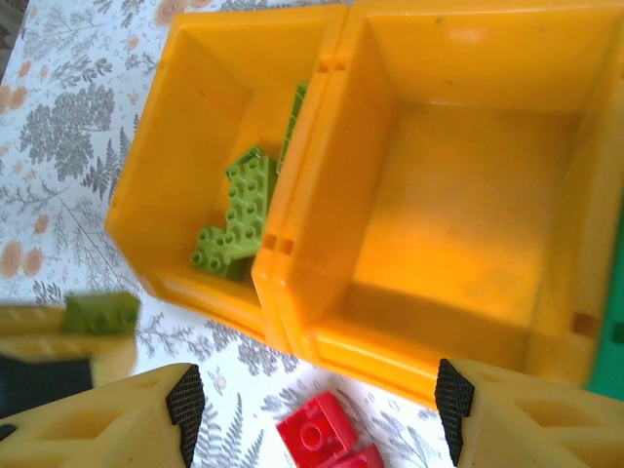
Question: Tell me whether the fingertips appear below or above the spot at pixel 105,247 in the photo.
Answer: The fingertips appear below the spot at pixel 105,247 in the photo.

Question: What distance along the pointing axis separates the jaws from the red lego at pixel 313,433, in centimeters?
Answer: Something like 7.2cm.

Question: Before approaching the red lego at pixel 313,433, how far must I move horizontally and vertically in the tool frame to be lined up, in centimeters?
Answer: Move 0.1cm to the left and 11.5cm down.

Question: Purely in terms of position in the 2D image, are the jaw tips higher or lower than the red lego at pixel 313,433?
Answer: The jaw tips are higher in the 2D image.

